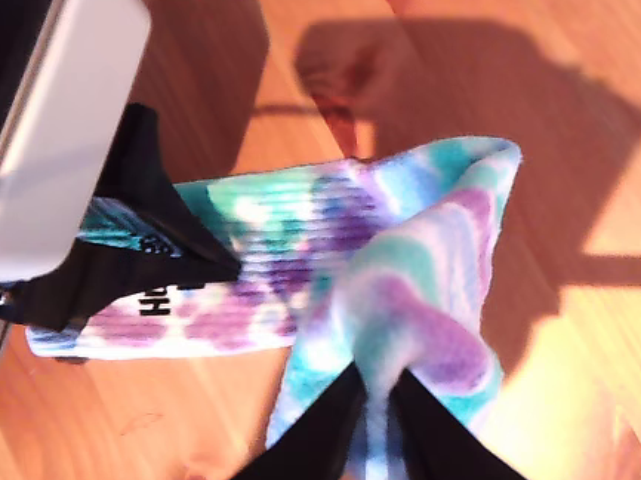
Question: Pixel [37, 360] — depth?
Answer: about 0.305 meters

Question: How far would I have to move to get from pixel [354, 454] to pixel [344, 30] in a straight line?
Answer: about 0.220 meters

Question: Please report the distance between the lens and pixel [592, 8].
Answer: about 0.269 meters

